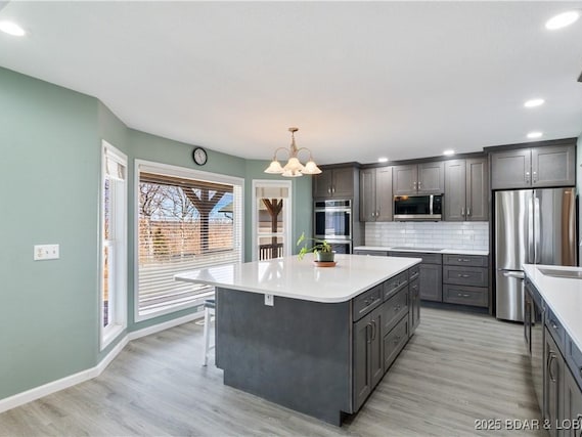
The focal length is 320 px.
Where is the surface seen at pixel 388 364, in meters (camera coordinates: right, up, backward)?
(0.84, -1.26, -2.71)

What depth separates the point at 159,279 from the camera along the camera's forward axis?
399 centimetres

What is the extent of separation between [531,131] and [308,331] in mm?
3568

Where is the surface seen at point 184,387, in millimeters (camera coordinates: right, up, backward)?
(-861, -1366, -2562)

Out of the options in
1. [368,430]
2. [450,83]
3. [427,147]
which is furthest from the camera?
[427,147]

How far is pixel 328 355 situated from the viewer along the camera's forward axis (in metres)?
2.10

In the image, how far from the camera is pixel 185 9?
1580mm

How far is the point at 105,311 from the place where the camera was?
132 inches

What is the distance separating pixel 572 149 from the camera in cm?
397

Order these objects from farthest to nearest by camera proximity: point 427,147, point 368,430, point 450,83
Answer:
point 427,147 → point 450,83 → point 368,430

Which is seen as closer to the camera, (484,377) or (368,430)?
(368,430)

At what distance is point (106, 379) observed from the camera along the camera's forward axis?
2.70 meters

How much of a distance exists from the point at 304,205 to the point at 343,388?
3.97 meters

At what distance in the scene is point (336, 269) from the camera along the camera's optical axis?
2.93 metres

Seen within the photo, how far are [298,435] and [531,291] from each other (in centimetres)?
214

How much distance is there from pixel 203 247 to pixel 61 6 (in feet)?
10.9

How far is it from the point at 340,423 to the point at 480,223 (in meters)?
4.18

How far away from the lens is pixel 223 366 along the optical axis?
8.45 feet

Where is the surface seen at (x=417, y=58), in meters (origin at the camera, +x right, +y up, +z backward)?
(0.82, 1.03, -2.03)

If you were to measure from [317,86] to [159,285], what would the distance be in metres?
3.05

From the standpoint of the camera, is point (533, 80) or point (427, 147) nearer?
point (533, 80)

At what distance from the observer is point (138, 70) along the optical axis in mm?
2239

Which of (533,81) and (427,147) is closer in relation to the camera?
(533,81)
